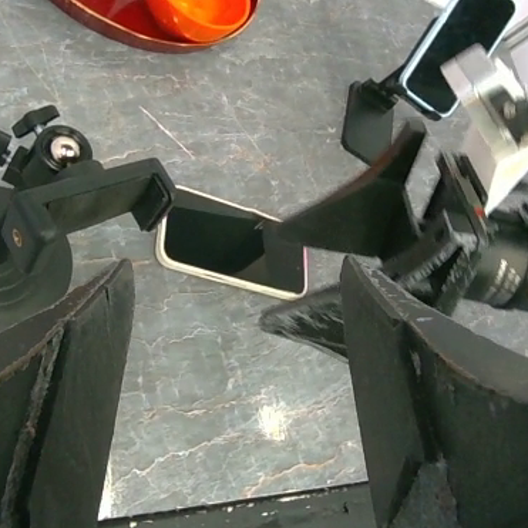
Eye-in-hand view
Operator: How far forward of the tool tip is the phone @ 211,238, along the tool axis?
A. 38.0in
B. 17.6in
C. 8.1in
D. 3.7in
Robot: C
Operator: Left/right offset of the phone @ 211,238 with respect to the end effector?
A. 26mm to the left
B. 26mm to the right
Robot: A
